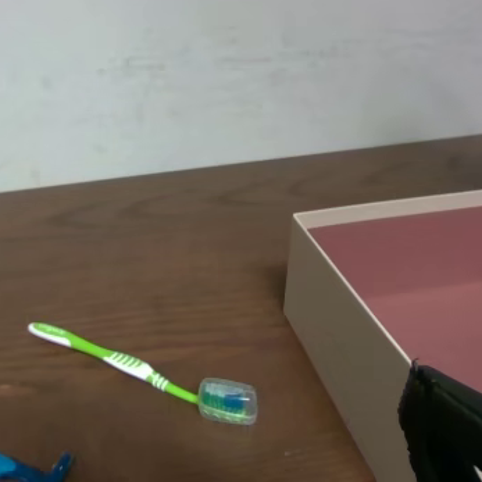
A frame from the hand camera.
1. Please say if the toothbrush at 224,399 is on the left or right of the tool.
Right.
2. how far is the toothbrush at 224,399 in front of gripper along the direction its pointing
About 13.3 centimetres.
